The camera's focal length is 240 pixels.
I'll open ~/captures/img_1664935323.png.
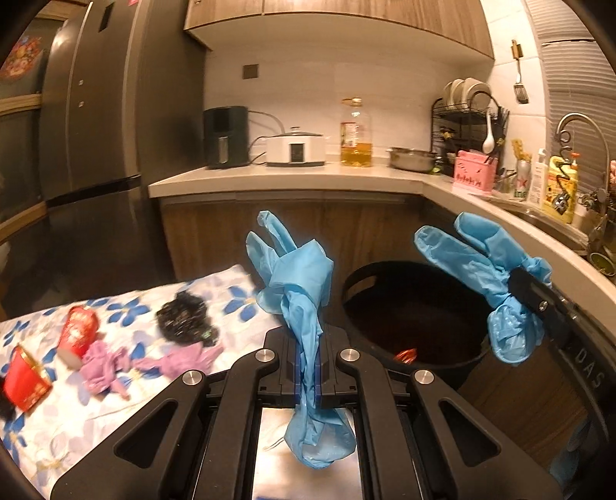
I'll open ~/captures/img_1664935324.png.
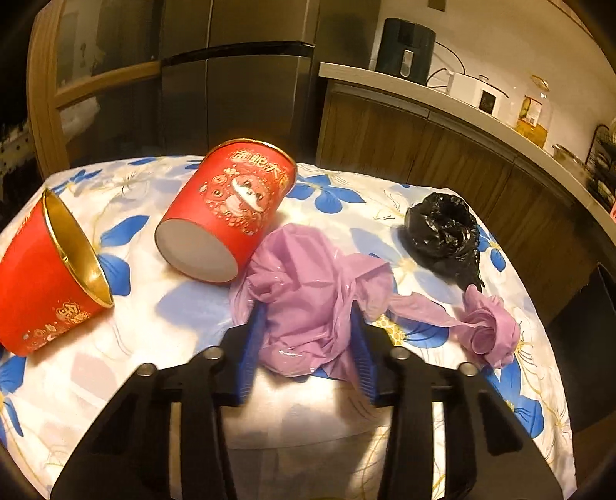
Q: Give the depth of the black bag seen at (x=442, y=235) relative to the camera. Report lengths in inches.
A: 6.7 inches
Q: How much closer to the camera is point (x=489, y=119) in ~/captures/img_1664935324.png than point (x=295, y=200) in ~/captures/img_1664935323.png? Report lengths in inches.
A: 14.4 inches
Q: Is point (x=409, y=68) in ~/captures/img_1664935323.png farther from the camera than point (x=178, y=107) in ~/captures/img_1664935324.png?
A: Yep
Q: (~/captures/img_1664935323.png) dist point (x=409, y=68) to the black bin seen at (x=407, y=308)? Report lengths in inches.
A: 53.9 inches
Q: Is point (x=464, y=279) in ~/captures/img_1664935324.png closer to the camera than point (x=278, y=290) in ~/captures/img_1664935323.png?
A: Nope
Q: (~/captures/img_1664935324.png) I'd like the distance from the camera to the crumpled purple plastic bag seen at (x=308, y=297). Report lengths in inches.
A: 4.1 inches
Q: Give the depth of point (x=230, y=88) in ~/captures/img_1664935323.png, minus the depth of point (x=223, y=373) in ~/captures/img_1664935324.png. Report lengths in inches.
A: 38.5 inches
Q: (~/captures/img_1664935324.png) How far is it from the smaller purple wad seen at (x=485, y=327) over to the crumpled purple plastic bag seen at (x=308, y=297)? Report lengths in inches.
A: 4.1 inches
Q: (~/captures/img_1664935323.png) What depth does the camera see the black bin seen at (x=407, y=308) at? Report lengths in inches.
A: 15.6 inches
